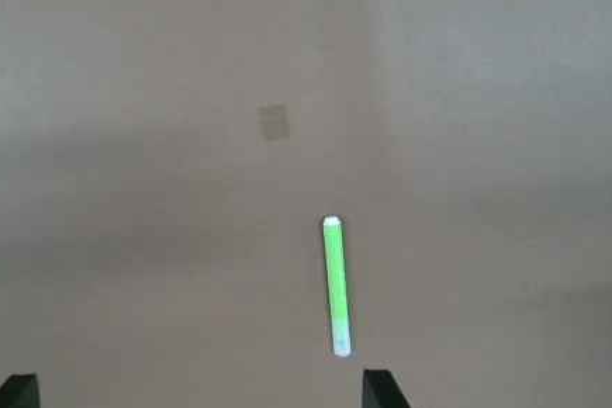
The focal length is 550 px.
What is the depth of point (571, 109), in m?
0.46
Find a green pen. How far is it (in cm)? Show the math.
Location: (335, 284)
Edges: (331, 215), (341, 356)
Apparent span = √((341 − 331)² + (356 − 215)²) = 141 px
Real span ≈ 13.6 cm
Distance from the camera = focal length × real span ÷ apparent span = 550 × 13.6 ÷ 141 = 53.0 cm
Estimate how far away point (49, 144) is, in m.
0.50
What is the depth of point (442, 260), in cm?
49.3
